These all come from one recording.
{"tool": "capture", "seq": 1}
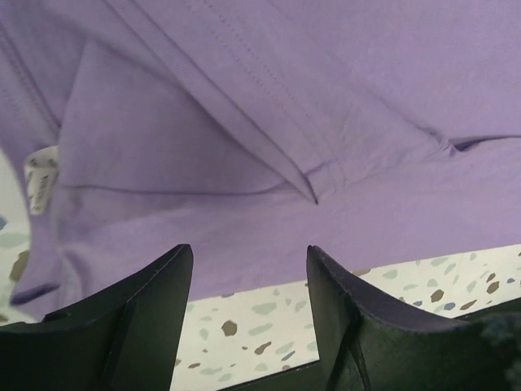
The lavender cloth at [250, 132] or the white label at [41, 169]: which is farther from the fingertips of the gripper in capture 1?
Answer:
the white label
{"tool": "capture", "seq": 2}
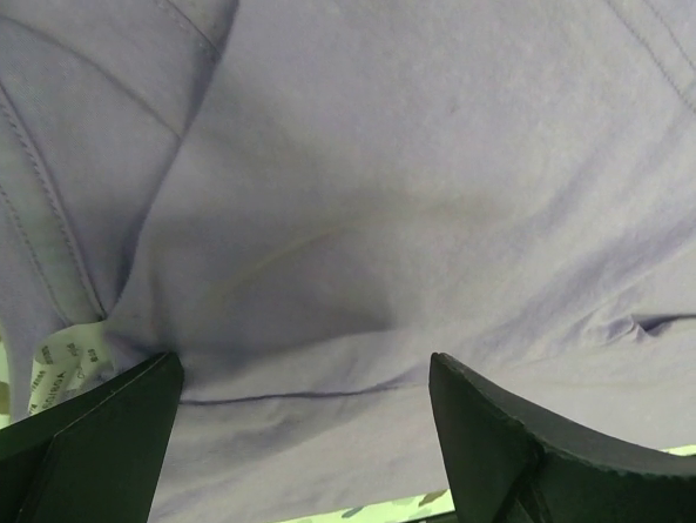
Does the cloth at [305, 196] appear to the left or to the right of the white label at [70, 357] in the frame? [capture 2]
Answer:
right
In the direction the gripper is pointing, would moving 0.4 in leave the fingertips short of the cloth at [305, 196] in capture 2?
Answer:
yes
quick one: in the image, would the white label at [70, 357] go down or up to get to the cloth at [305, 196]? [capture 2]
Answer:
up
